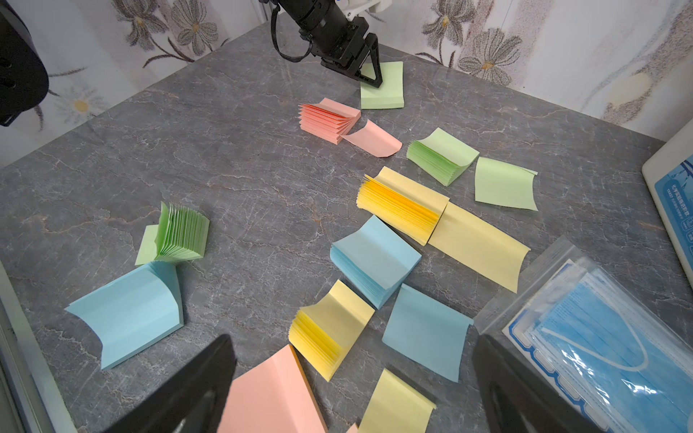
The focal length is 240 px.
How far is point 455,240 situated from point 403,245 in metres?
0.068

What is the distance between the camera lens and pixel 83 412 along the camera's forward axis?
241 mm

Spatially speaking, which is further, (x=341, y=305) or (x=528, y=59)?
(x=528, y=59)

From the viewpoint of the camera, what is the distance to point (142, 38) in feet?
1.708

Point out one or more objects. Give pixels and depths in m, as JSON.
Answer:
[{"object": "yellow page", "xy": [397, 404], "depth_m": 0.227}, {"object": "loose pink page", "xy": [373, 139], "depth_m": 0.414}, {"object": "green page", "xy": [504, 184], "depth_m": 0.351}, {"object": "desk", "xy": [243, 168], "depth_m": 0.399}]

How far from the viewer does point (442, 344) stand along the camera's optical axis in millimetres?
250

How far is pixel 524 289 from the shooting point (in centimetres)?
27.5

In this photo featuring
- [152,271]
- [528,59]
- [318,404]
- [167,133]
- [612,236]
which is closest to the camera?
[318,404]

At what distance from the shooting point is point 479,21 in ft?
1.394

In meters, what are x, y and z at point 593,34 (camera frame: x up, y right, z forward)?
(0.240, 0.352, 0.355)

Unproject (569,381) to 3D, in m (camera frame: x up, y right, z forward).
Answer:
(-0.148, 0.200, 0.225)

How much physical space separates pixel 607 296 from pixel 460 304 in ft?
0.498

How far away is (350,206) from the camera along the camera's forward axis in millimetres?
350

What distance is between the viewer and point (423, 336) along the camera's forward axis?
25.4 cm

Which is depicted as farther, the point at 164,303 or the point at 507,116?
the point at 507,116

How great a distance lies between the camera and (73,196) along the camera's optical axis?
38.8 cm

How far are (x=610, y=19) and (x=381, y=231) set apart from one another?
42.3 centimetres

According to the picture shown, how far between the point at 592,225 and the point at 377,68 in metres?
0.389
